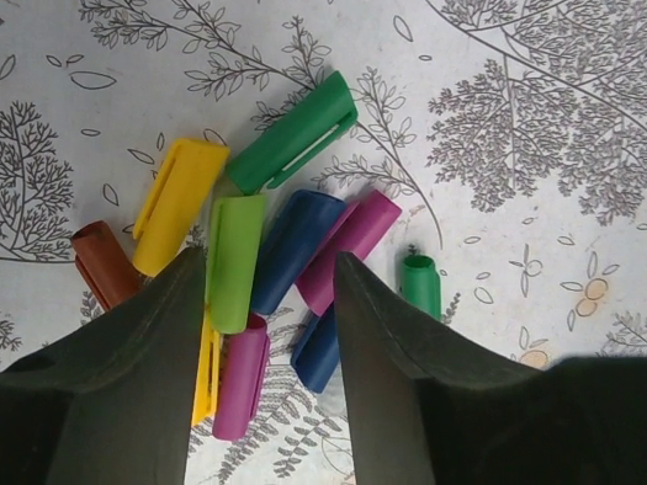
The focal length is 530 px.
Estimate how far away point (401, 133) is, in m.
0.16
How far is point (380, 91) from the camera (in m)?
0.16
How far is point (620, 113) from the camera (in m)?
0.18
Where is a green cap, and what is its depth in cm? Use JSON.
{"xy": [319, 118], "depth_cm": 14.4}
